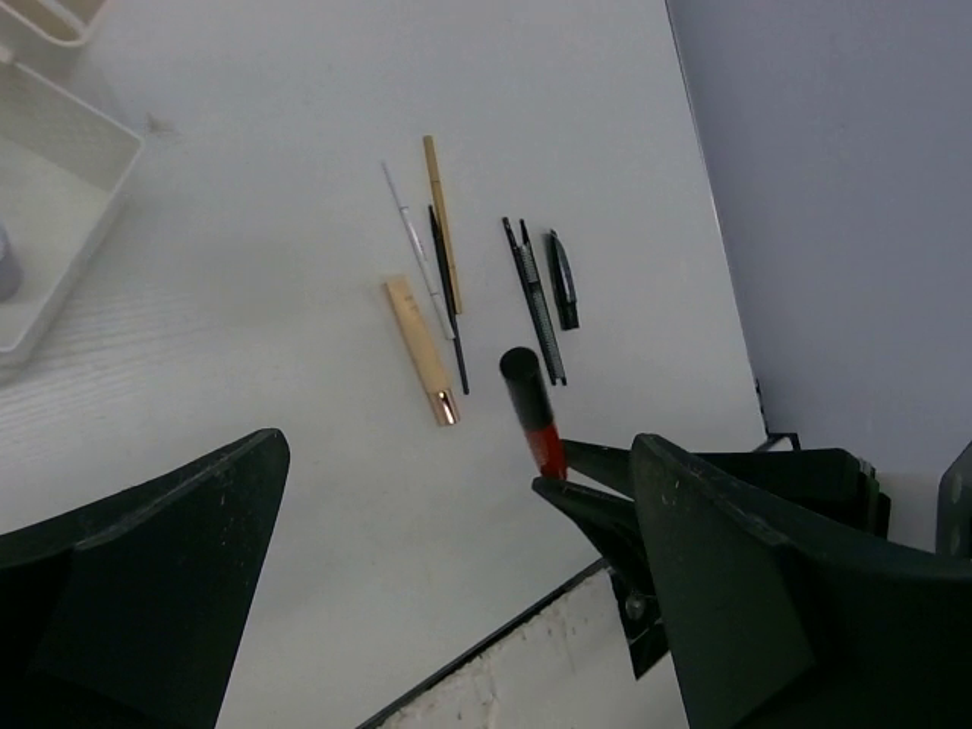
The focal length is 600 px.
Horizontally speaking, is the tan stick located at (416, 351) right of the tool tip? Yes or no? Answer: No.
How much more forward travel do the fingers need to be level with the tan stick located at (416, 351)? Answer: 23.0 centimeters.
